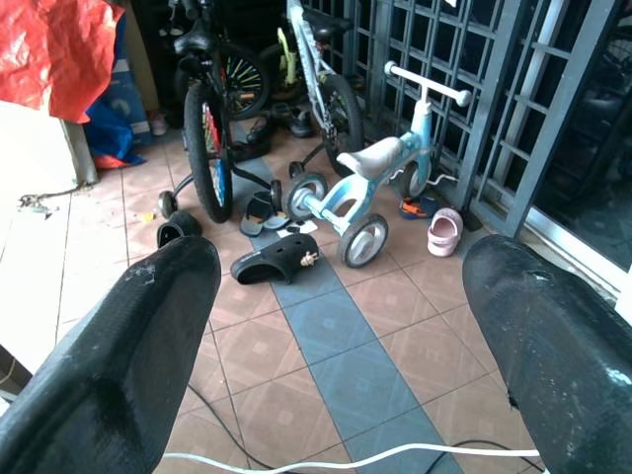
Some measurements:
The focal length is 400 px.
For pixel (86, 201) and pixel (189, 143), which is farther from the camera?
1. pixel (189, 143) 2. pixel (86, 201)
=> 2
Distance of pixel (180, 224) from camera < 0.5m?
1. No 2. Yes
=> 1
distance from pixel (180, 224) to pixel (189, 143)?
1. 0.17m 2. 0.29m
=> 2
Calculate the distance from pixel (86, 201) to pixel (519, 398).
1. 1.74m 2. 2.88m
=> 1
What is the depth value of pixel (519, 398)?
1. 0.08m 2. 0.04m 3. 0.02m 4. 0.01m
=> 1
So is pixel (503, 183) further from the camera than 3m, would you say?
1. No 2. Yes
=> 1
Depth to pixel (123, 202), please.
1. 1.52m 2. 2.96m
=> 1
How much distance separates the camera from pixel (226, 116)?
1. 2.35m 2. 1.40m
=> 2
